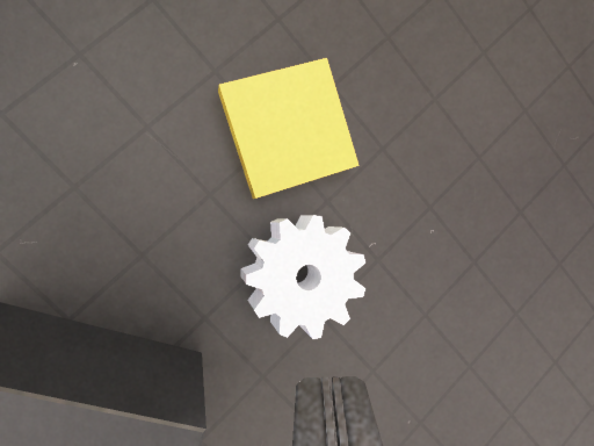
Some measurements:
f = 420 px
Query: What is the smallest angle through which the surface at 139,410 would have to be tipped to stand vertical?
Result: ~2°
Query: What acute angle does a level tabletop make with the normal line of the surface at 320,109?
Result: ~90°
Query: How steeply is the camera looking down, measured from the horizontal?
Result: ~76°
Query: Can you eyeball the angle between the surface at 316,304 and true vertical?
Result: ~90°
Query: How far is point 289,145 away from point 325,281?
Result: ~6 cm
